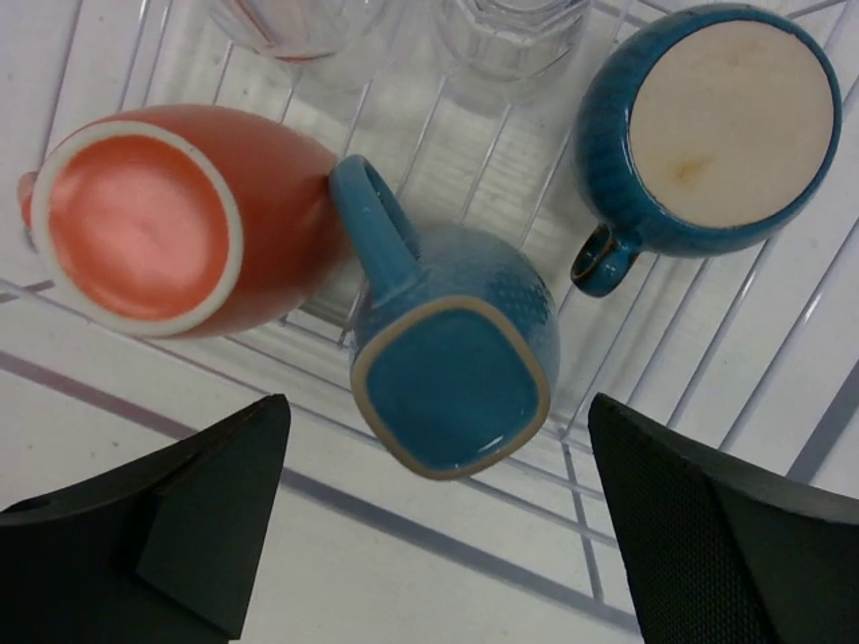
Suppose I mirror this picture across its horizontal axis. Would the dish rack at [734, 348] then appear on the right or left?
right
Is the orange mug at [183, 220] more or less of a hazard to an arm working on the right side of the view than to one on the left?
less
If the photo is revealed on screen with a downward wipe, which of the blue mug at [454, 348] or the orange mug at [183, 220] shows up first?
the orange mug
If the orange mug at [183, 220] slid a bit rightward in the camera's view, would the room between it and the gripper become larger or smaller?
smaller
Scanning this photo from top to bottom, which of the blue mug at [454, 348] or the orange mug at [183, 220] do you reach last?
the blue mug
